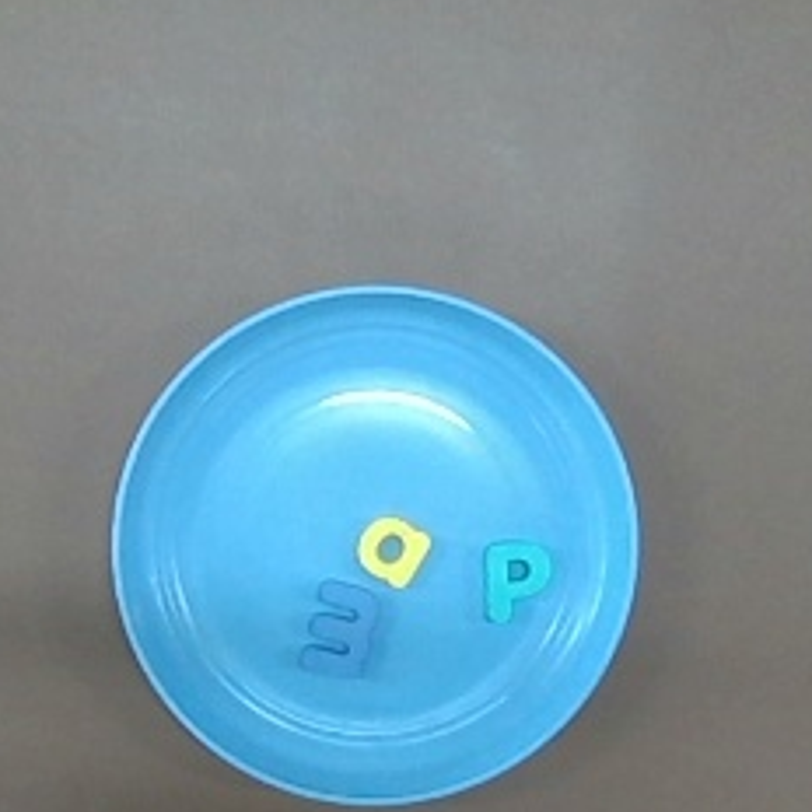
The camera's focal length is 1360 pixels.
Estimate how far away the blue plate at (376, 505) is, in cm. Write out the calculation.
Physical size ≈ 19.6 cm
Opposite edges: (113, 546), (635, 546)
Apparent size = 635 − 113 = 522 px
Depth = focal length × physical size / apparent size = 1360 × 19.6 / 522 = 51.1 cm
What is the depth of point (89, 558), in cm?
52.9
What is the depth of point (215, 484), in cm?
51.7
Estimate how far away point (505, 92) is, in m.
0.506
